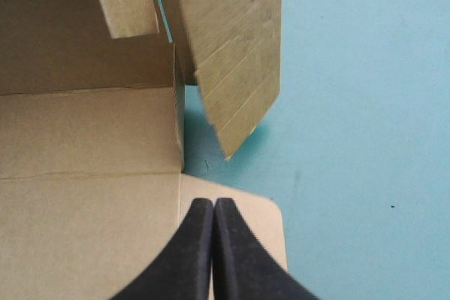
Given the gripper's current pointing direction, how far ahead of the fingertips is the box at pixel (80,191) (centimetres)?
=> 23.5
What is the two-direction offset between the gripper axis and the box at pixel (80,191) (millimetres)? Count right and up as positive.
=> -136, -126
